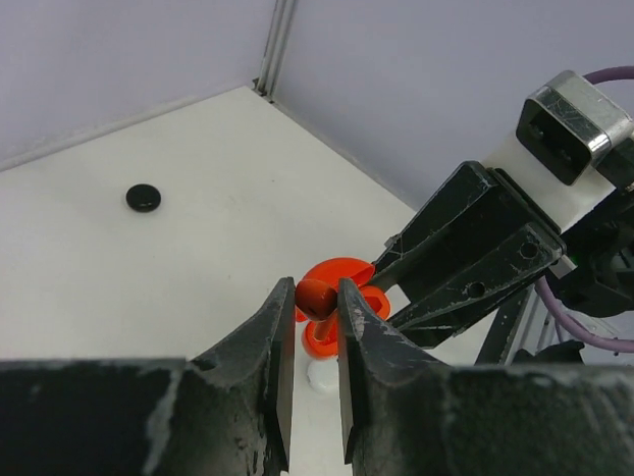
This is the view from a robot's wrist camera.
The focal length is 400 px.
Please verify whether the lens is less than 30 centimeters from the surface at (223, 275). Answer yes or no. no
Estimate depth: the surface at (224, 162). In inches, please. about 28 inches
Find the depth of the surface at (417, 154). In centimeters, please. about 82 centimeters
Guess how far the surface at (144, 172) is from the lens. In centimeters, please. about 64 centimeters
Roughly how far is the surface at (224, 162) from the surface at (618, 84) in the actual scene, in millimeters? about 633 millimeters
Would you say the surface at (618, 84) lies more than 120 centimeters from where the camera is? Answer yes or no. no
